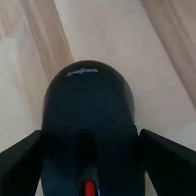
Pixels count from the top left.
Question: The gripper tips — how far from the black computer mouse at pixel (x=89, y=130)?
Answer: 2.1 centimeters

